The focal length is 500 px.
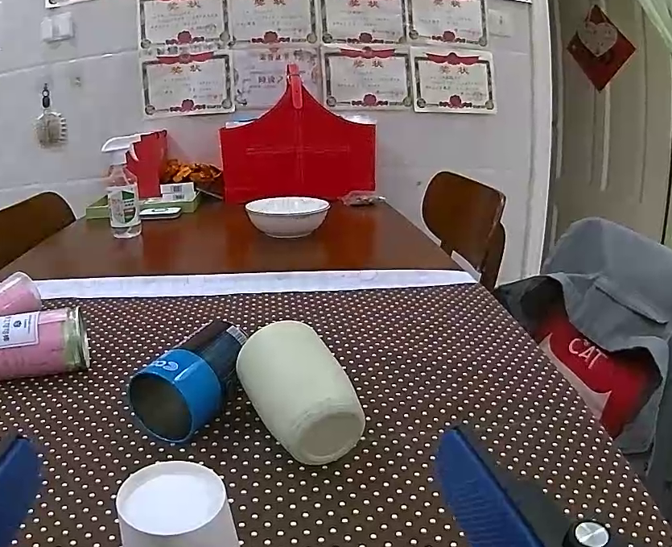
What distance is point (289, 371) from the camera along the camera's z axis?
0.360 meters

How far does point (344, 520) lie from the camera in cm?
30.4

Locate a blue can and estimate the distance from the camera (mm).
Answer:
(182, 379), 354 mm

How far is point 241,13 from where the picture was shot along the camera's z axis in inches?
51.71

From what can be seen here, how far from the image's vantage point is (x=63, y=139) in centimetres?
135.4

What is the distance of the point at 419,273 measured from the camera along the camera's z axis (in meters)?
0.762

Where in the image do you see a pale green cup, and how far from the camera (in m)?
[303,392], 0.343 m

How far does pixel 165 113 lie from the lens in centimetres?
138.0

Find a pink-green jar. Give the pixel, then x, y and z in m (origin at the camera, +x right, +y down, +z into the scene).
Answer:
[25,345], at (-0.301, 0.070, 0.414)

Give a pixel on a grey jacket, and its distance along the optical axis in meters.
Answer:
[636,327], 0.640 meters

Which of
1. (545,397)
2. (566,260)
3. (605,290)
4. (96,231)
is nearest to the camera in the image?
(545,397)

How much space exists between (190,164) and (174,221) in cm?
32.0

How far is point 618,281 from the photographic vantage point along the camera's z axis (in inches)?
28.45

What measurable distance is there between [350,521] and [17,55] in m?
1.627

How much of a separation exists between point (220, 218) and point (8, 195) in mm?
860

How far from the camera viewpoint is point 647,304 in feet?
2.111

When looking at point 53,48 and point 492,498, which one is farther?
point 53,48

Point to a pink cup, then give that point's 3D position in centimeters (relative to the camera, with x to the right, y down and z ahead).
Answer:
(10, 294), at (-41.3, 2.4, 53.6)

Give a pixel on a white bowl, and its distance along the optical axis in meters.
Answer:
(286,216), 0.927 meters

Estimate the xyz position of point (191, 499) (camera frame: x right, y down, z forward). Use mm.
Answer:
(-64, 105, 207)

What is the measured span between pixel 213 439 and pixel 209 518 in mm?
190

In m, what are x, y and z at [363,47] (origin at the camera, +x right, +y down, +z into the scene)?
(0.105, -0.678, 1.393)

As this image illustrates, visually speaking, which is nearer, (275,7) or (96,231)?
(96,231)
